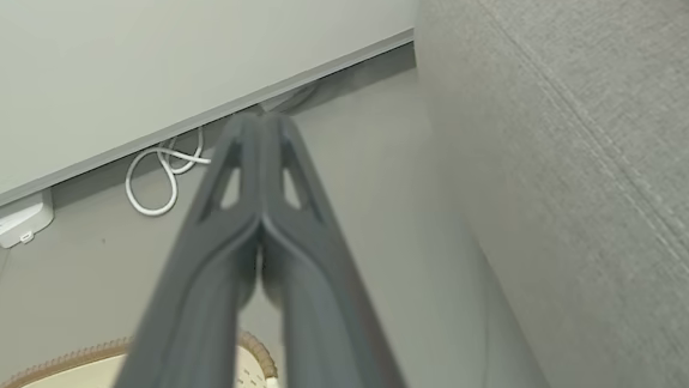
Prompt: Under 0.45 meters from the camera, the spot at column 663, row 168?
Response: yes

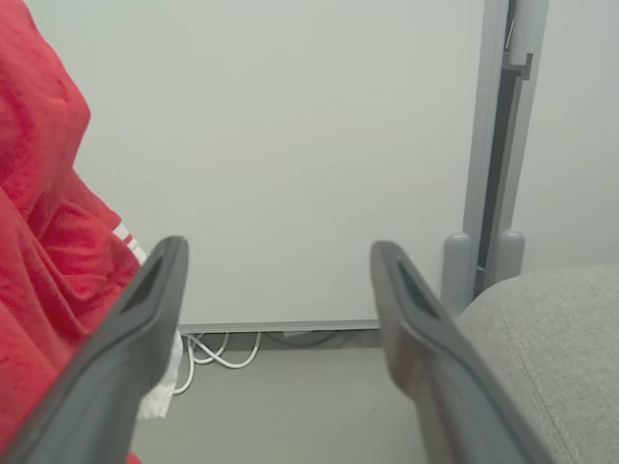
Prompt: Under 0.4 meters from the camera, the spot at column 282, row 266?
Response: no

